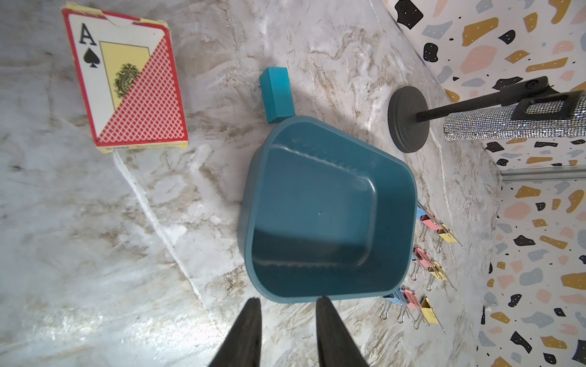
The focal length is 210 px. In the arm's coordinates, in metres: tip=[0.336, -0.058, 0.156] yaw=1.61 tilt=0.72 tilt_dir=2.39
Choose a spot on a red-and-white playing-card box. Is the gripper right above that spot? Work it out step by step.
Red-and-white playing-card box: pixel (127, 82)
Spot straight below the gripper: (218, 244)
Offset right in the picture ≈ -0.074 m
Offset up in the picture ≈ 0.132 m
Picture right, in the arm's axes = (cos(yaw), sin(yaw)) = (cos(1.61), sin(1.61)) = (-0.039, 0.999)
Picture up, in the arm's axes = (-sin(yaw), cos(yaw)) = (-0.999, -0.039)
Move = offset right × picture right + offset up × picture up = -0.074 × (-0.039, 0.999) + 0.132 × (-0.999, -0.039) = (-0.129, -0.079) m
Goal = tip + move = (0.336, -0.058) + (-0.129, -0.079) = (0.207, -0.137) m
Length of the move = √((-0.129)² + (-0.079)²) = 0.151 m
Lined up (within 0.02 m)? 0.151 ≥ 0.02, so no
